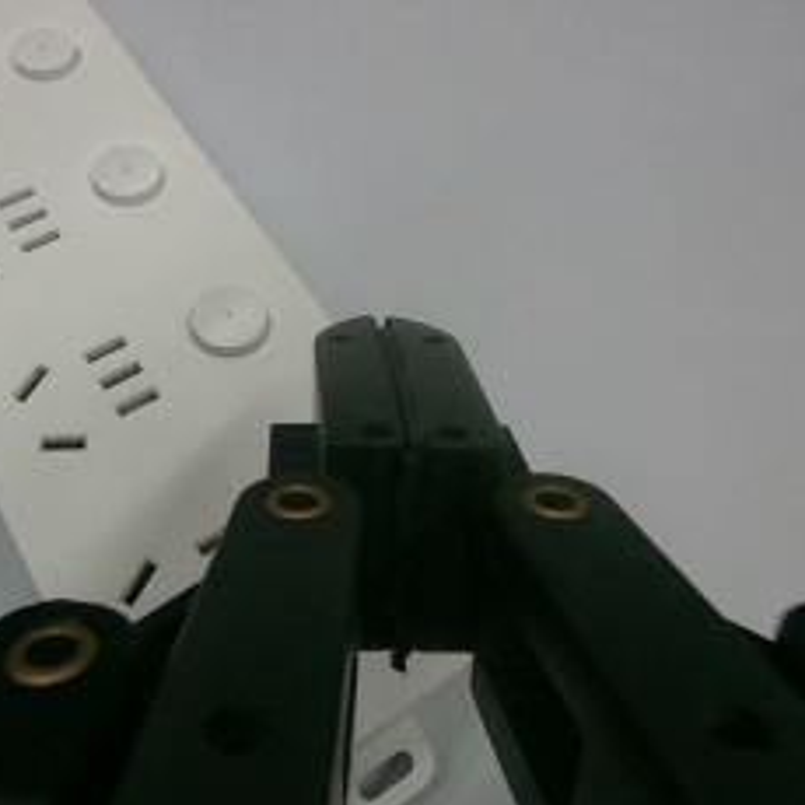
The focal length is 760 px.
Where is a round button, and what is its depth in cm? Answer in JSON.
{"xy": [229, 313], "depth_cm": 14.4}
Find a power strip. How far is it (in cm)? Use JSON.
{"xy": [110, 309], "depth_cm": 14.5}
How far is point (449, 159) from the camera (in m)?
0.207
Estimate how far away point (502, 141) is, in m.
0.211
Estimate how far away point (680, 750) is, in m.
0.047
